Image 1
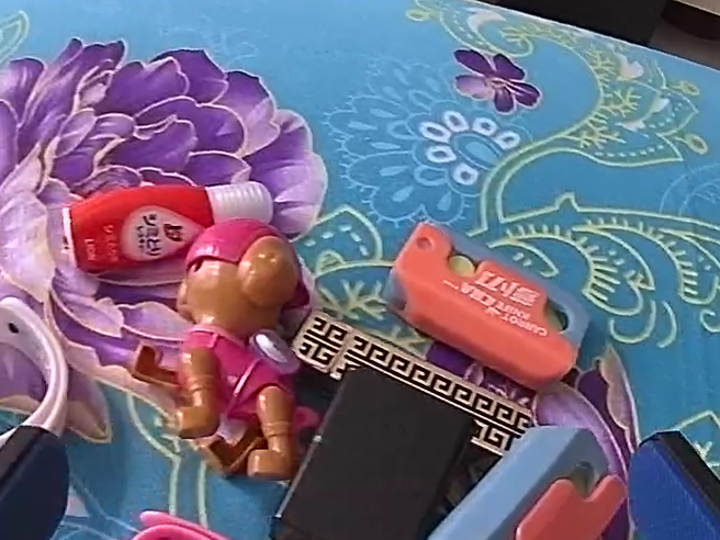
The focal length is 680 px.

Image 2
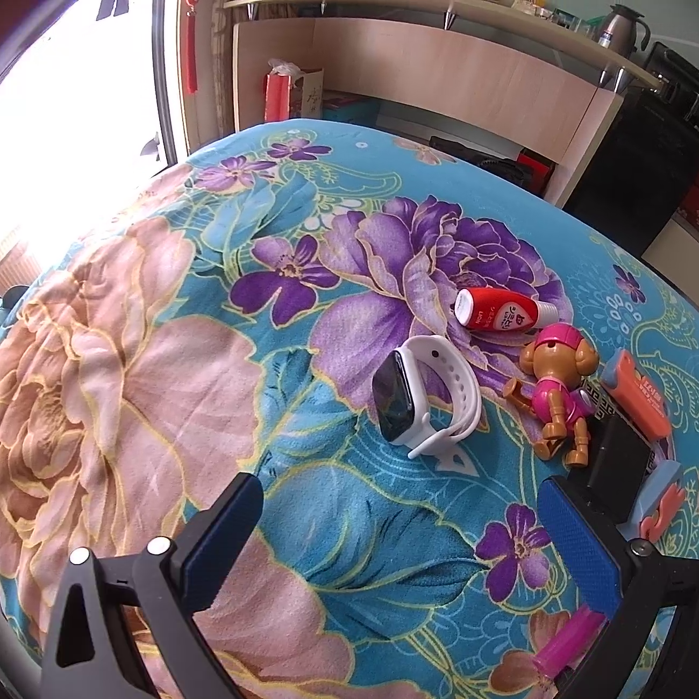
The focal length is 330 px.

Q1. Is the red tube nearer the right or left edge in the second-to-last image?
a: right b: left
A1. b

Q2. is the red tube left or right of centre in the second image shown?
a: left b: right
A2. b

